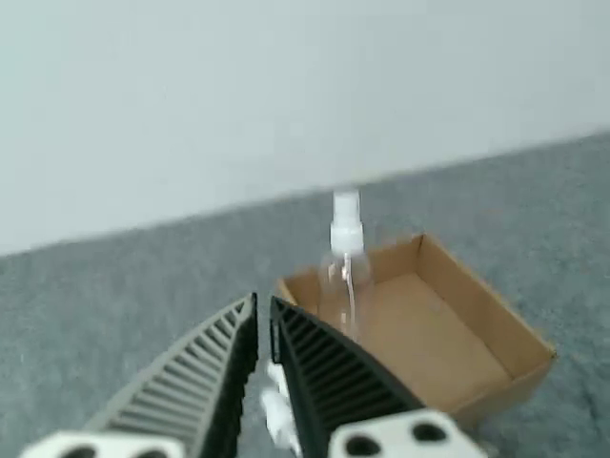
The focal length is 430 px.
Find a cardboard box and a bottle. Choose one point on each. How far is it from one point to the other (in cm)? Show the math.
Cardboard box: pixel (441, 329), depth ≈ 43.9 cm
Bottle: pixel (346, 277), depth ≈ 34.6 cm
Difference across the image ≈ 12.3 cm
Depth difference = 43.9 − 34.6 = 9.3 cm
Total distance = √(difference across the image² + depth difference²) = √(12.3² + 9.3²) = 15.4 cm
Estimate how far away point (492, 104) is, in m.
0.66
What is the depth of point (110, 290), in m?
0.51
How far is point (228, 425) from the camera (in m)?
0.09
